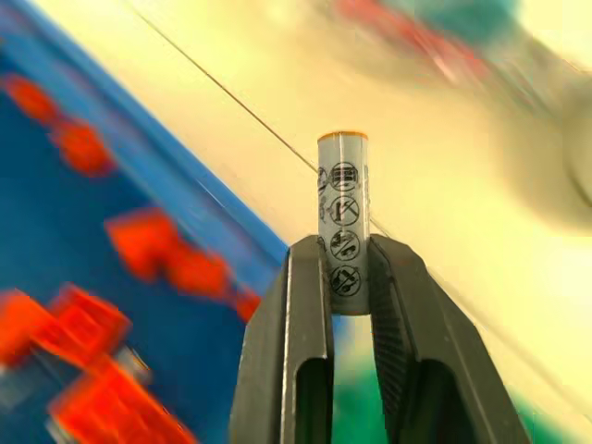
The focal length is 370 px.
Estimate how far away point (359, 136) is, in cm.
10.0
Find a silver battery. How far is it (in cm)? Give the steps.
Pixel: (342, 184)
Opposite edges: (341, 131), (345, 313)
Size in the image = sqrt((345 - 341)^2 + (313 - 131)^2) = 182 px
True size ≈ 4.8 cm
Distance from the camera = focal length * true size / size in the image = 370 * 4.8 / 182 = 9.8 cm
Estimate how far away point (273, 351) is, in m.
0.060
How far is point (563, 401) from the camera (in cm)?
24.6
